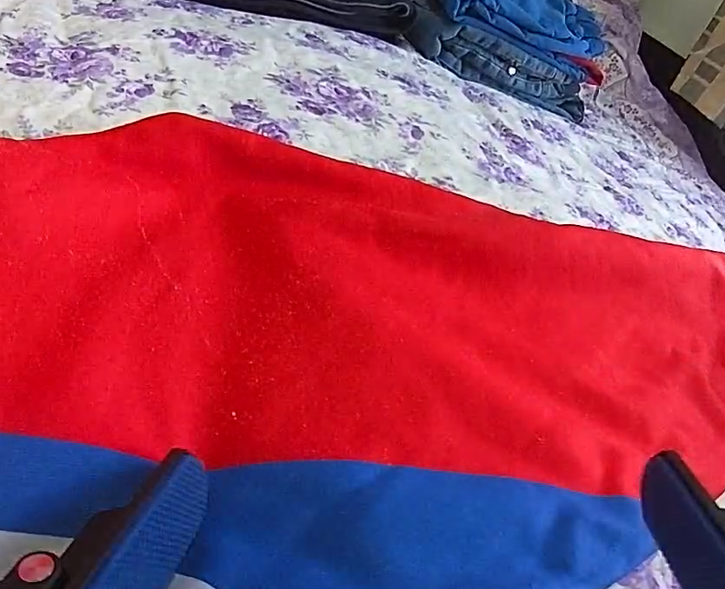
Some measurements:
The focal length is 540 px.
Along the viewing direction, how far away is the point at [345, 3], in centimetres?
41.4 centimetres
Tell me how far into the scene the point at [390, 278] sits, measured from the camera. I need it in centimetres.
18.1 centimetres
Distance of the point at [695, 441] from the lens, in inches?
7.3 inches
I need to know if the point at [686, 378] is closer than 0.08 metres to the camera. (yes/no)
no
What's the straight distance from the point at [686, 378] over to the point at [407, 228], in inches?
5.7 inches
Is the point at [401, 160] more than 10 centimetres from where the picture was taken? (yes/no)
yes
